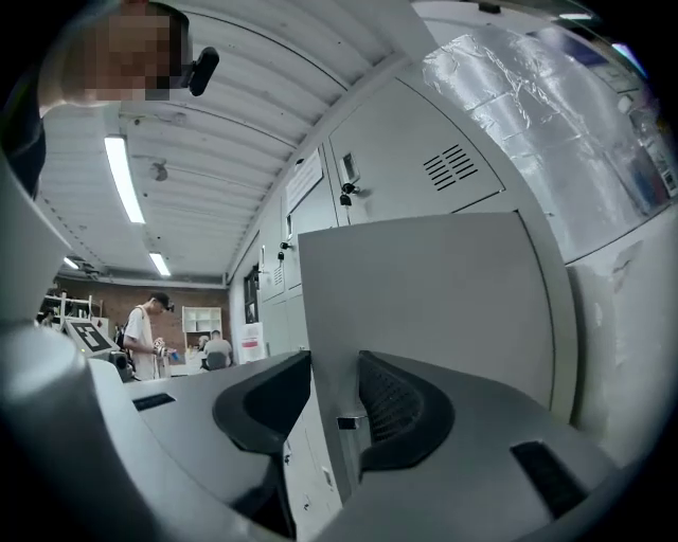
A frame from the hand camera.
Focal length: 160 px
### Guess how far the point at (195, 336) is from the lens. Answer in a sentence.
The distance from the camera to the point at (195, 336) is 3.333 m.

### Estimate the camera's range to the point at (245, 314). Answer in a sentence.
The point at (245, 314) is at a depth of 3.795 m.

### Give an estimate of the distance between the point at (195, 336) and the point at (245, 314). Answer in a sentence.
In the real scene, the point at (195, 336) and the point at (245, 314) are separated by 1.596 m, point to point.

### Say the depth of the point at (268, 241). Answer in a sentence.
The point at (268, 241) has a depth from the camera of 0.699 m.

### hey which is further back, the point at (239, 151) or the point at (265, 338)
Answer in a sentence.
Of the point at (239, 151) and the point at (265, 338), the one farther from the camera is the point at (239, 151).

